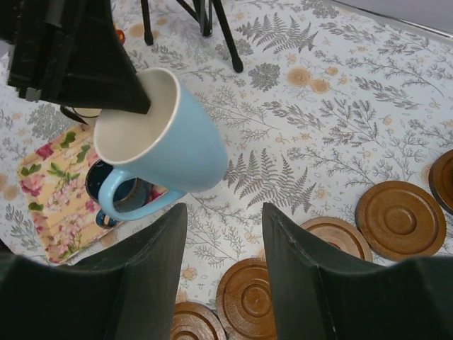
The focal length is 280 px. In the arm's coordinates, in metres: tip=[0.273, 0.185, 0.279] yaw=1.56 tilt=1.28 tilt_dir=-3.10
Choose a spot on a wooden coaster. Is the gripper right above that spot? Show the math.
Wooden coaster: pixel (400, 219)
Going straight down, the gripper lands at: (254, 259)
Gap right in the image: about 0.199 m
Gap up in the image: about 0.050 m
Image right, in the arm's axes = (cos(yaw), sin(yaw)) = (cos(1.56), sin(1.56)) = (0.011, 1.000)
Image up, in the arm's axes = (-sin(yaw), cos(yaw)) = (-1.000, 0.011)
Move = gap right * image right + gap up * image up = 0.199 * (0.011, 1.000) + 0.050 * (-1.000, 0.011) = (-0.048, 0.200) m
Target = tip + move = (0.273, 0.185) + (-0.048, 0.200) = (0.225, 0.385) m
Length of the move = sqrt((-0.048)^2 + 0.200^2) = 0.206 m
Lined up (within 0.02 m)? 0.206 >= 0.02, so no
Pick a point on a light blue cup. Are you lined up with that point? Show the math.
Light blue cup: pixel (170, 146)
Going straight down, the gripper lands at: (254, 259)
Gap right in the image: about -0.042 m
Gap up in the image: about 0.052 m
Image right, in the arm's axes = (cos(yaw), sin(yaw)) = (cos(1.56), sin(1.56)) = (0.011, 1.000)
Image up, in the arm's axes = (-sin(yaw), cos(yaw)) = (-1.000, 0.011)
Move = gap right * image right + gap up * image up = -0.042 * (0.011, 1.000) + 0.052 * (-1.000, 0.011) = (-0.052, -0.041) m
Target = tip + move = (0.273, 0.185) + (-0.052, -0.041) = (0.221, 0.144) m
Length of the move = sqrt((-0.052)^2 + (-0.041)^2) = 0.066 m
Lined up (within 0.02 m)? 0.066 >= 0.02, so no
